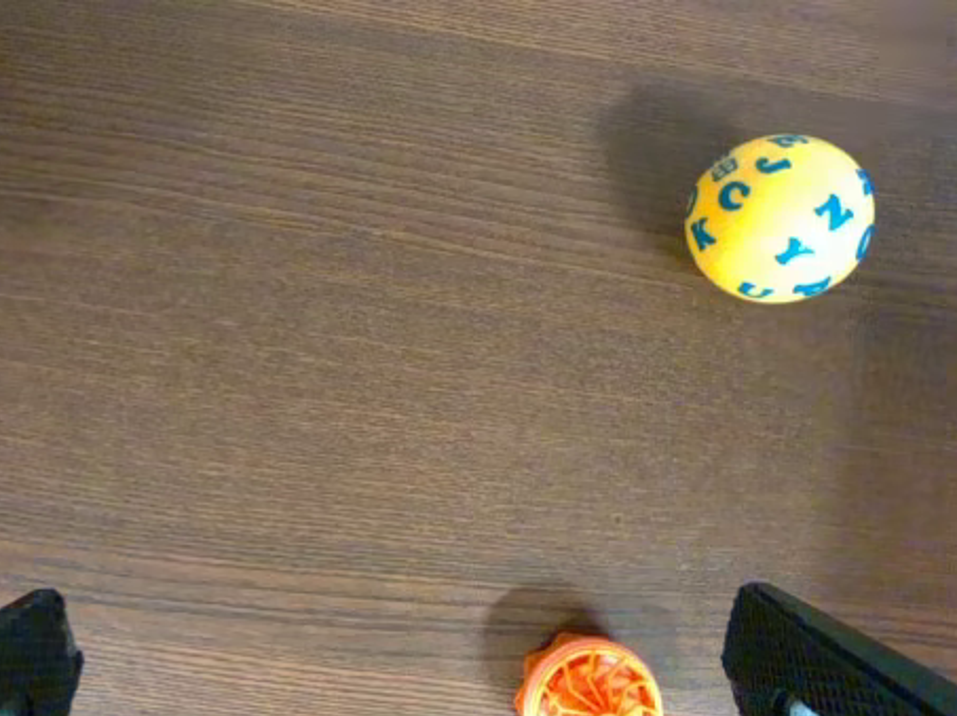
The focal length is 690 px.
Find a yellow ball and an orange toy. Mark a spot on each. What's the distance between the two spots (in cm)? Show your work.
Yellow ball: at (778, 224), depth ≈ 24.7 cm
Orange toy: at (590, 706), depth ≈ 24.7 cm
Gap in the image plane ≈ 18.7 cm
Depth gap = 24.7 - 24.7 = 0.0 cm
Total distance = √(gap in the image plane² + depth gap²) = √(18.7² + 0.0²) = 18.7 cm
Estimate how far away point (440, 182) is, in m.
0.305
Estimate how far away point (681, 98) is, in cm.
31.8
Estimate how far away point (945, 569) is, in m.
0.291
